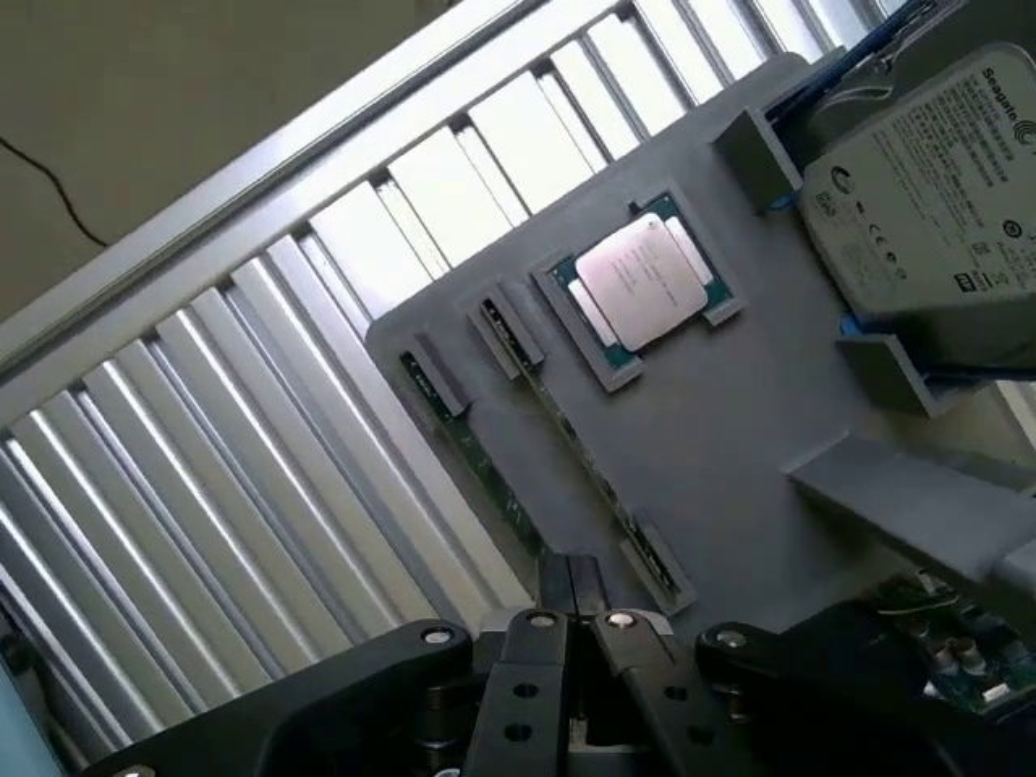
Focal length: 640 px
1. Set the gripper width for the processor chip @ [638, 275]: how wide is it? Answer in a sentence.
A gripper closing on the processor chip @ [638, 275] needs an opening of about 3.8 centimetres.
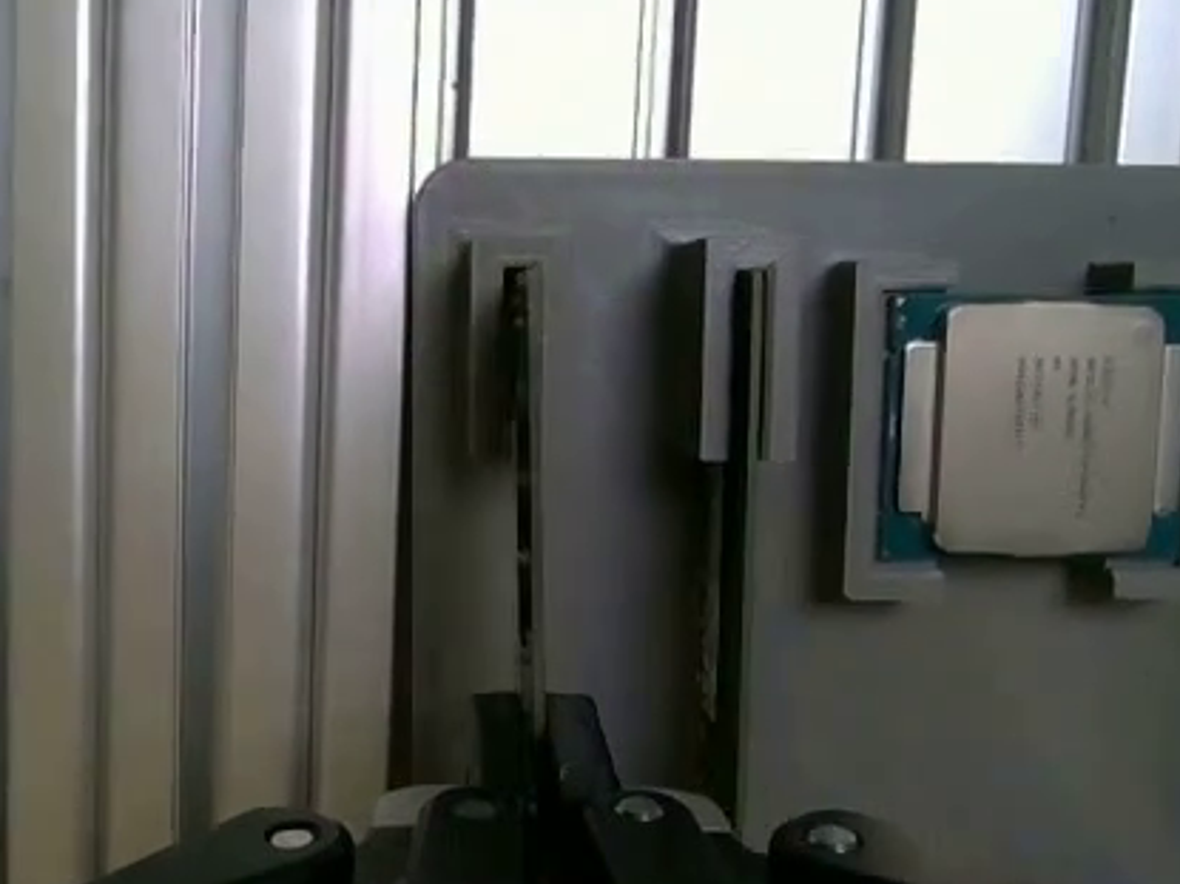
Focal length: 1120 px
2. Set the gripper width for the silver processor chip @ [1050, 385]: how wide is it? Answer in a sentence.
A gripper closing on the silver processor chip @ [1050, 385] needs an opening of about 3.8 centimetres.
